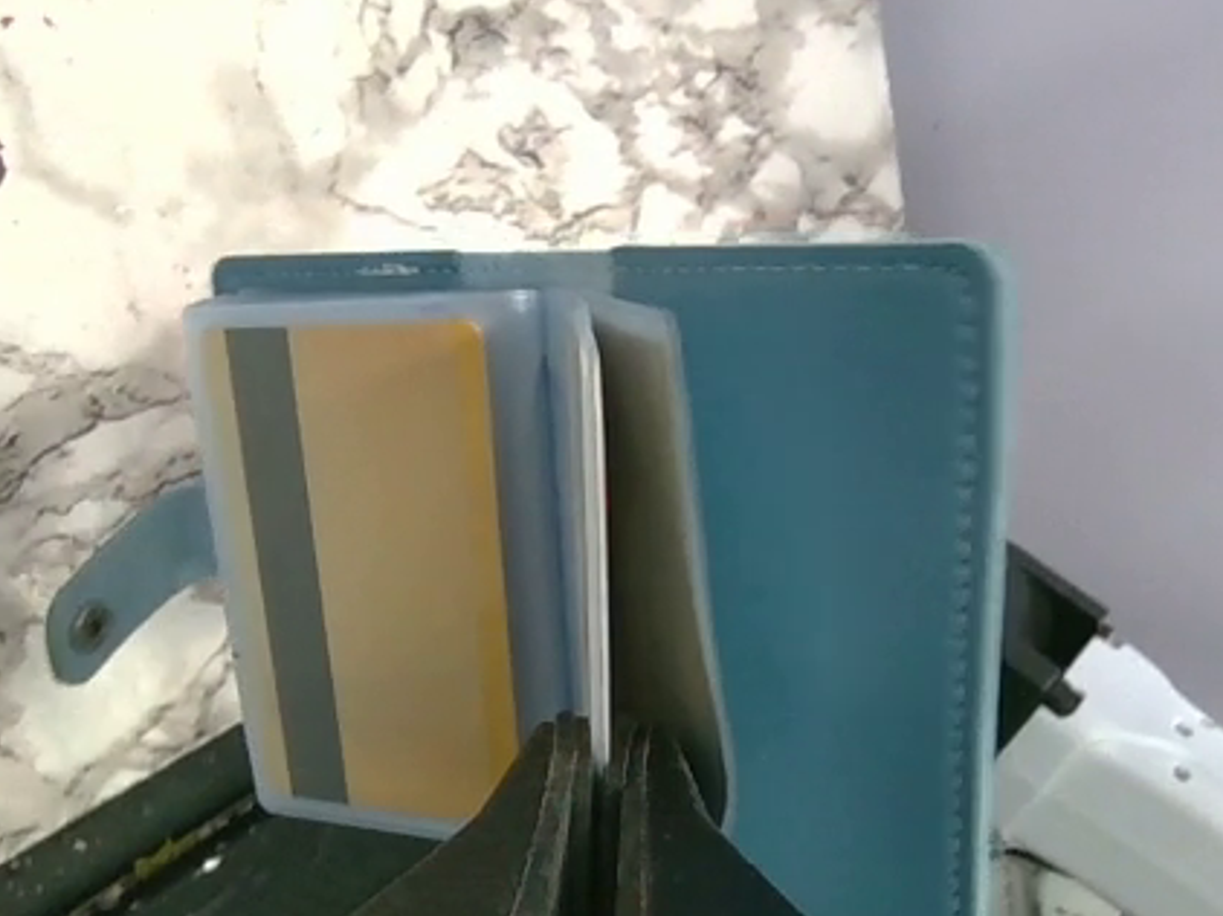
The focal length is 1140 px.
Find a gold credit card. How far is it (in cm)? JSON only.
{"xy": [352, 456], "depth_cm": 15.0}
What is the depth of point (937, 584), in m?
0.14
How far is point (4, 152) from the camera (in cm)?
23.8
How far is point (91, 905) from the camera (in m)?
0.27
